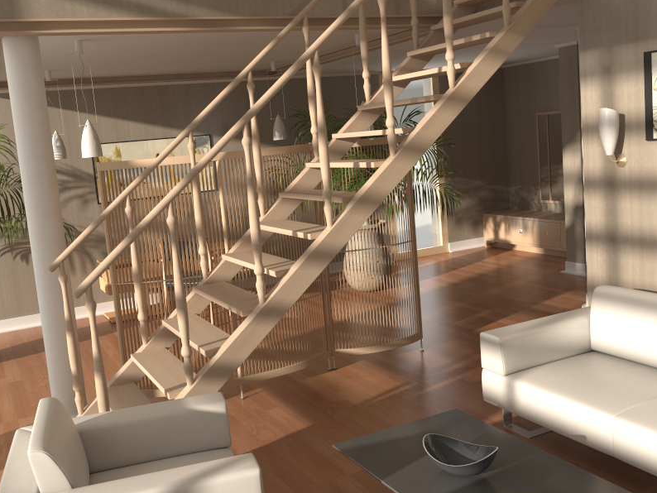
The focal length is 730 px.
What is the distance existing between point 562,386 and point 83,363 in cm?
399

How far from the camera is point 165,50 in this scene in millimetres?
5855

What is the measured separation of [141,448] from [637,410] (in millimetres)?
2150

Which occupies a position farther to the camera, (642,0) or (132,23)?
(132,23)

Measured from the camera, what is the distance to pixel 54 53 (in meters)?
5.48

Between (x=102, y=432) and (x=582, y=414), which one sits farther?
(x=582, y=414)

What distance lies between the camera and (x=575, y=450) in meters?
3.79

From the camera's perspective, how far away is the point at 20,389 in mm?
5480

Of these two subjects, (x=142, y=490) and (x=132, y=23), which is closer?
(x=142, y=490)

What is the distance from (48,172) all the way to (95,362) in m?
1.47

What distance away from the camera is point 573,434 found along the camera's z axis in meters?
3.46

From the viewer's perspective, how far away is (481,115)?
389 inches

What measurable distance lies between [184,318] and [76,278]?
180 inches

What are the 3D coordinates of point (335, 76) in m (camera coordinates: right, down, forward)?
(0.08, -2.05, 8.81)

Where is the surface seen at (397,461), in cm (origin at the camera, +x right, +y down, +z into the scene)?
(29, 91, 314)

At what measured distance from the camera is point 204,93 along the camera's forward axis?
318 inches

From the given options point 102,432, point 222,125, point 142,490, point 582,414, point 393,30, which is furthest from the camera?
point 222,125

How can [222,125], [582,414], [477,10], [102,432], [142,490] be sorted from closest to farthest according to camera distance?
[142,490] < [102,432] < [582,414] < [477,10] < [222,125]

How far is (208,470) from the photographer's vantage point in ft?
8.39

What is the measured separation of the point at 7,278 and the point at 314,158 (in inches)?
162

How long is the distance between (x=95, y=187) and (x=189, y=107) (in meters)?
1.35

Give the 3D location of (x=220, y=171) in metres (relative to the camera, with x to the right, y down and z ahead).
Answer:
(-0.69, -0.48, 4.67)

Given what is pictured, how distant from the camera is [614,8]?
13.9 ft
